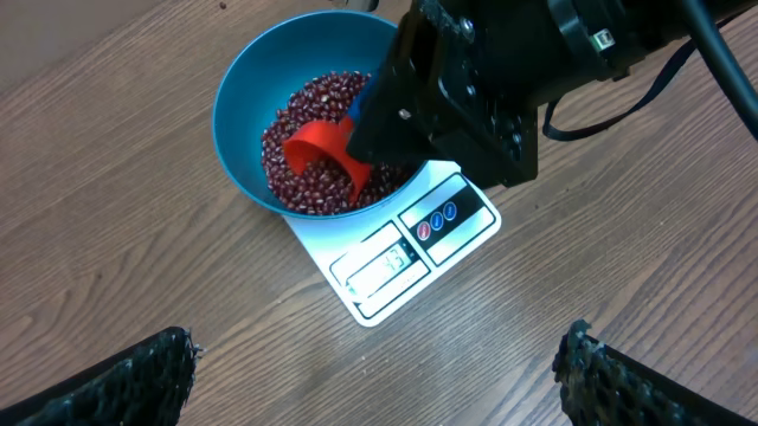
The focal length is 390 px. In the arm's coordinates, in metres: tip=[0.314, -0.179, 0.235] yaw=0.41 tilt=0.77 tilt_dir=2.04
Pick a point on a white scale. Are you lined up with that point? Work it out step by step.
White scale: pixel (474, 225)
Going straight down, the gripper lands at: (394, 342)
Offset right in the image ≈ 0.068 m
Offset up in the image ≈ 0.097 m
Image right, in the arm's axes = (cos(yaw), sin(yaw)) = (cos(0.41), sin(0.41)) = (0.917, 0.399)
Image up, in the arm's axes = (-sin(yaw), cos(yaw)) = (-0.399, 0.917)
Move = offset right × image right + offset up × image up = 0.068 × (0.917, 0.399) + 0.097 × (-0.399, 0.917) = (0.024, 0.116) m
Goal = tip + move = (0.314, -0.179) + (0.024, 0.116) = (0.338, -0.063) m
Distance to move = √(0.024² + 0.116²) = 0.118 m
Lined up (within 0.02 m)? 0.118 ≥ 0.02, so no
